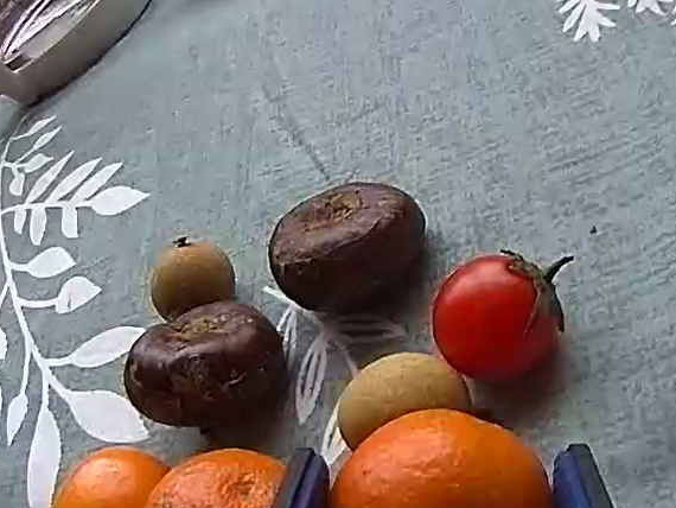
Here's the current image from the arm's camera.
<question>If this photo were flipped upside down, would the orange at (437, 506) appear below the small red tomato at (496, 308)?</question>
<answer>no</answer>
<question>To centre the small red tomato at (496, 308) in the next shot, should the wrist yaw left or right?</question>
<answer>right</answer>
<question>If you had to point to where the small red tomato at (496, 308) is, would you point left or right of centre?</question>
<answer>right</answer>
